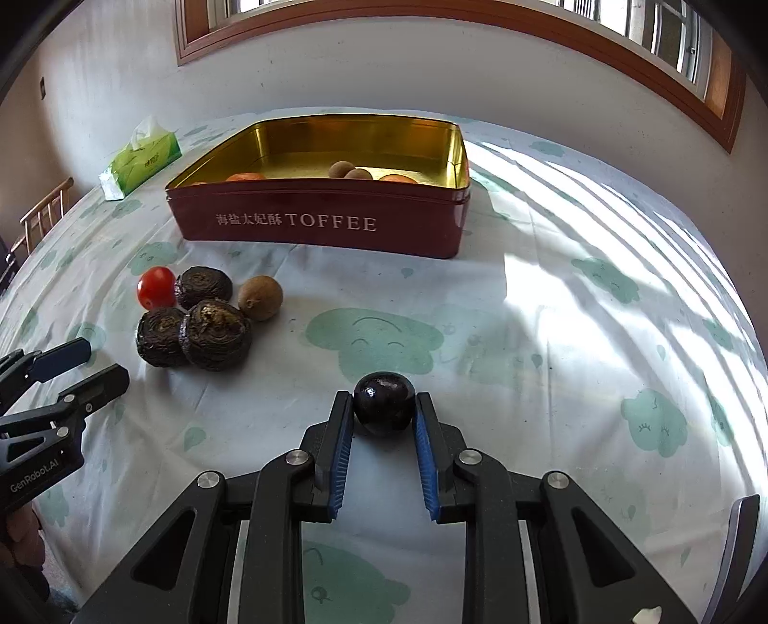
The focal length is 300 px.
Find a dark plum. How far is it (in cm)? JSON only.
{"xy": [384, 403], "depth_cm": 10.7}
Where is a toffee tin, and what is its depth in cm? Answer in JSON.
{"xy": [317, 226], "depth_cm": 18.3}
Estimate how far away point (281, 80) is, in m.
0.52
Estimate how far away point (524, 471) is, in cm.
11.0
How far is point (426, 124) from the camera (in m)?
0.26
